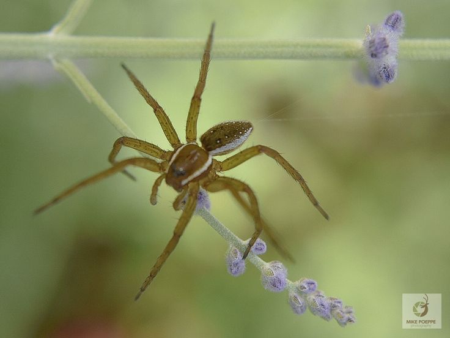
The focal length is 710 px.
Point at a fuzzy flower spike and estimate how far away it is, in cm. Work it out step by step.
Position in the image: (276, 275)
Endpoints: (197, 212), (346, 324)
Apparent size = √((346 − 197)² + (324 − 212)²) = 186 px
Real size ≈ 2.2 cm
Distance from the camera = focal length × real size / apparent size = 710 × 2.2 / 186 = 8.4 cm
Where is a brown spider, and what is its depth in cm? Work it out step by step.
Position in the image: (194, 163)
Endpoints: (40, 207), (304, 180)
Apparent size = √((304 − 40)² + (207 − 180)²) = 265 px
Real size ≈ 3.9 cm
Distance from the camera = focal length × real size / apparent size = 710 × 3.9 / 265 = 10.4 cm
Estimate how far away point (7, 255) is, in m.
0.13
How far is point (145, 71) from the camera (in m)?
0.14
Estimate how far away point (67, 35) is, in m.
0.09
